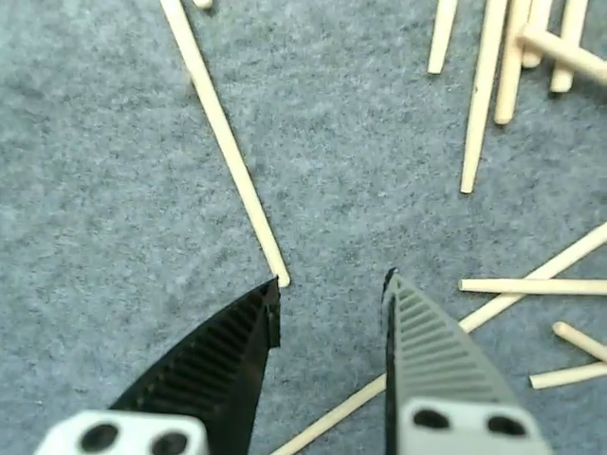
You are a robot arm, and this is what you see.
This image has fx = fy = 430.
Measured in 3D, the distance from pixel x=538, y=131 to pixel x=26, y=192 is 182mm.
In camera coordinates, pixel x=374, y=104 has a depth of 142mm.
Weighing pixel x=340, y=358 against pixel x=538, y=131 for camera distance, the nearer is pixel x=538, y=131.
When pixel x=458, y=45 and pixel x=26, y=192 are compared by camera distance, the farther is pixel x=26, y=192.
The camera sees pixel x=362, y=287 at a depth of 170mm.
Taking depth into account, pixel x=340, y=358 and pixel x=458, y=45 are 128mm apart.
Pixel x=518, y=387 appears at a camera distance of 188mm.
